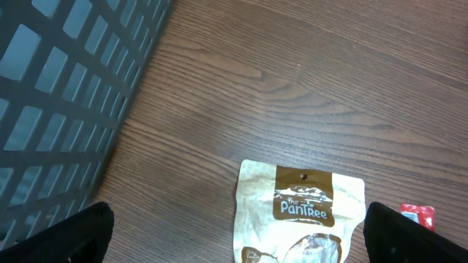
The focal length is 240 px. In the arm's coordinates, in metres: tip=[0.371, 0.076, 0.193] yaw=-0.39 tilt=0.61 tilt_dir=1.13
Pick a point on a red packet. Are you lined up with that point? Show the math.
Red packet: at (420, 212)
Going straight down, the gripper lands at: (226, 183)
Error right in the image ≈ 0.245 m
Error up in the image ≈ -0.035 m
Image right, in the arm's axes = (cos(yaw), sin(yaw)) = (cos(-0.39), sin(-0.39)) = (0.925, -0.380)
Image up, in the arm's axes = (-sin(yaw), cos(yaw)) = (0.380, 0.925)
Move = error right × image right + error up × image up = 0.245 × (0.925, -0.380) + (-0.035) × (0.380, 0.925) = (0.213, -0.125) m
Target = tip + move = (0.371, 0.076) + (0.213, -0.125) = (0.584, -0.049) m
Length of the move = √(0.213² + (-0.125)²) = 0.247 m
Lined up (within 0.02 m)? 0.247 ≥ 0.02, so no
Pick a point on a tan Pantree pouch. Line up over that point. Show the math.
Tan Pantree pouch: at (301, 212)
Going straight down, the gripper lands at: (226, 183)
Error right in the image ≈ 0.090 m
Error up in the image ≈ -0.032 m
Image right, in the arm's axes = (cos(yaw), sin(yaw)) = (cos(-0.39), sin(-0.39)) = (0.925, -0.380)
Image up, in the arm's axes = (-sin(yaw), cos(yaw)) = (0.380, 0.925)
Move = error right × image right + error up × image up = 0.090 × (0.925, -0.380) + (-0.032) × (0.380, 0.925) = (0.071, -0.064) m
Target = tip + move = (0.371, 0.076) + (0.071, -0.064) = (0.442, 0.012) m
Length of the move = √(0.071² + (-0.064)²) = 0.096 m
Lined up to begin with (within 0.02 m)? 0.096 ≥ 0.02, so no
